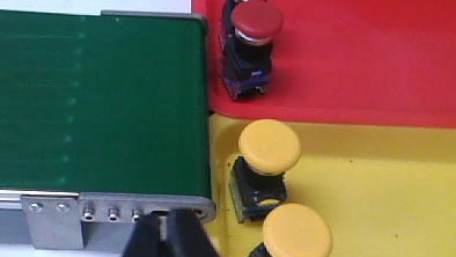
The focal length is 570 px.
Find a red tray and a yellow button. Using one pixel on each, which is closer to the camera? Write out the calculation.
Red tray: at (410, 30), depth ~ 51.5 cm
Yellow button: at (296, 235), depth ~ 31.1 cm
Comparison: 31.1 < 51.5
Answer: yellow button
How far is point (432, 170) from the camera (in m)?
0.423
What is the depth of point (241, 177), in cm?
37.9
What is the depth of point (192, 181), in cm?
33.7
